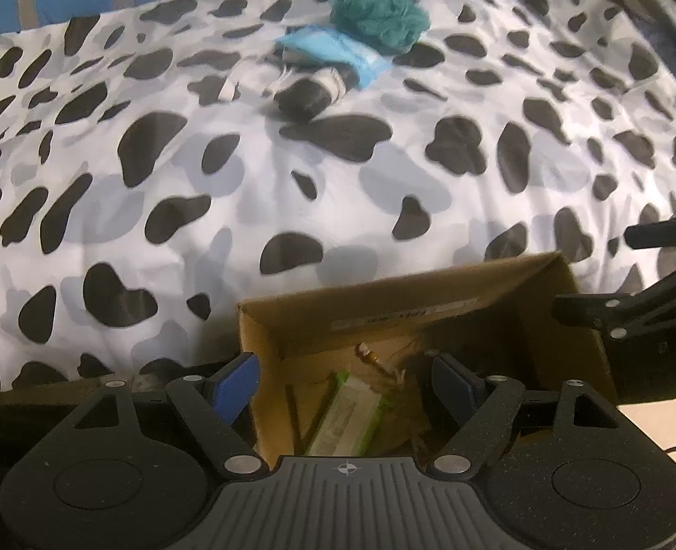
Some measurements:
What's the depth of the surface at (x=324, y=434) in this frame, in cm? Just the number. 31.5
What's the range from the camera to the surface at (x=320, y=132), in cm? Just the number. 31.9
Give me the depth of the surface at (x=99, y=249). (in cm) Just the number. 25.6
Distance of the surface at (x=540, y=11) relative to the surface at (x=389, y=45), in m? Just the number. 0.438
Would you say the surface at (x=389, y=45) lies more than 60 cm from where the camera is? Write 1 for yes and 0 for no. 0
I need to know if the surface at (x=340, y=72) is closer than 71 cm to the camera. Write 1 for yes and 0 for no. 1
